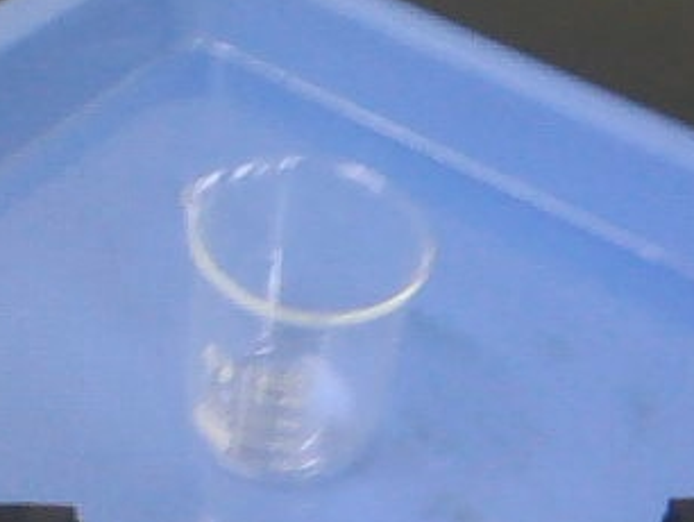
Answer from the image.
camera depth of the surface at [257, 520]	25.2 cm
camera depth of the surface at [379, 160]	34.4 cm
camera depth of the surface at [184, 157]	33.7 cm
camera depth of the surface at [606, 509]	27.0 cm
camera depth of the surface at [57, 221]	31.0 cm
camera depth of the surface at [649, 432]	29.0 cm
